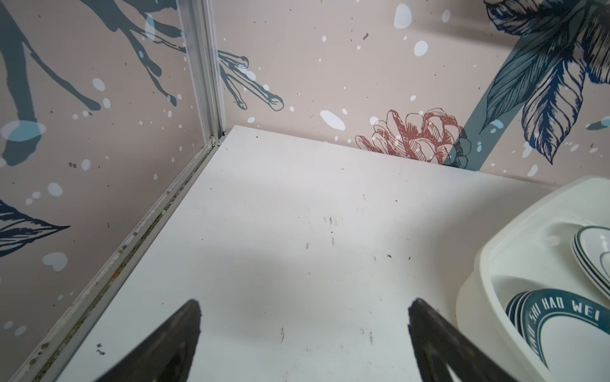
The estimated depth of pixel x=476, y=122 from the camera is 45.3 cm.
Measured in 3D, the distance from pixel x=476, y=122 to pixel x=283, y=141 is 41.3 cm.
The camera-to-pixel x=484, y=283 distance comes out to 19.9 cm.
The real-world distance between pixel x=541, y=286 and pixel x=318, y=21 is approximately 51.8 cm.
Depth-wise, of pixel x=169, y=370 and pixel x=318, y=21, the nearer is pixel x=169, y=370.
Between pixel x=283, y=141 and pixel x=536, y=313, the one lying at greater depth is pixel x=283, y=141.
